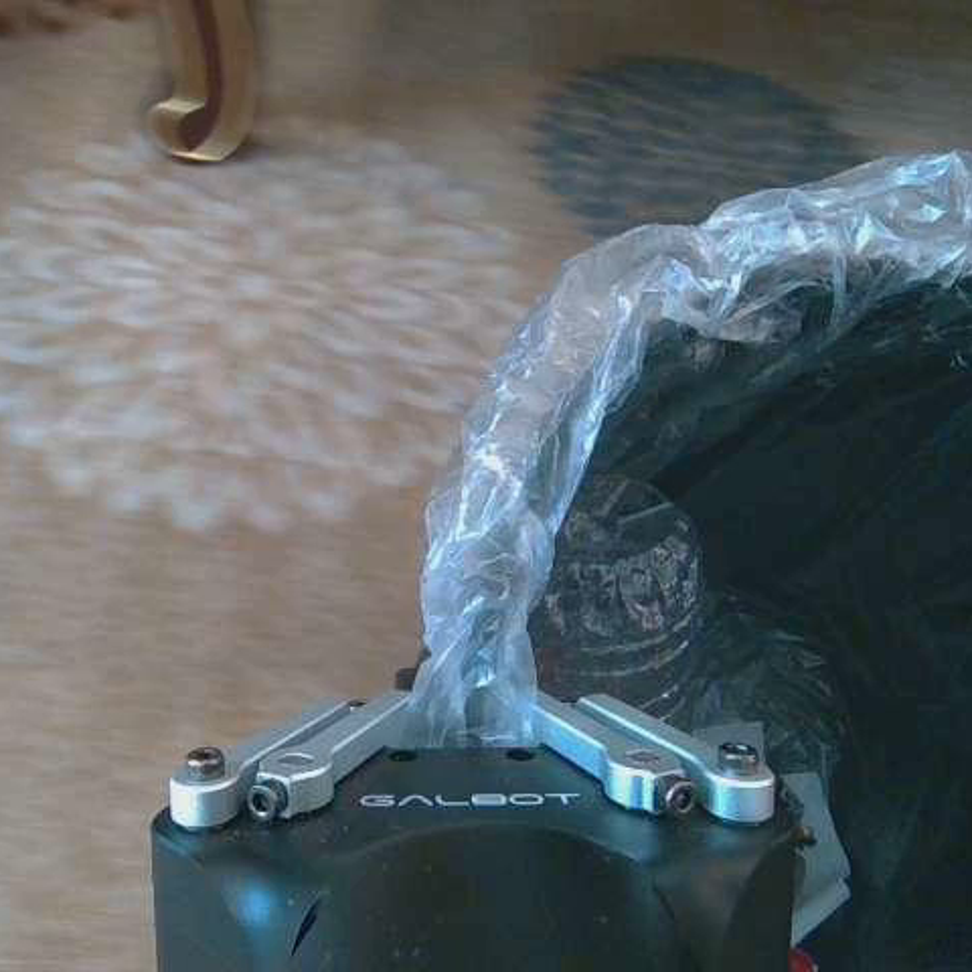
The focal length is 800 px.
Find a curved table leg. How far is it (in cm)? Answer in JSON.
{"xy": [201, 92], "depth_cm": 65.4}
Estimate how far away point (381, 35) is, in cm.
84.8
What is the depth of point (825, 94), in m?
0.88
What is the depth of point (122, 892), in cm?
41.3
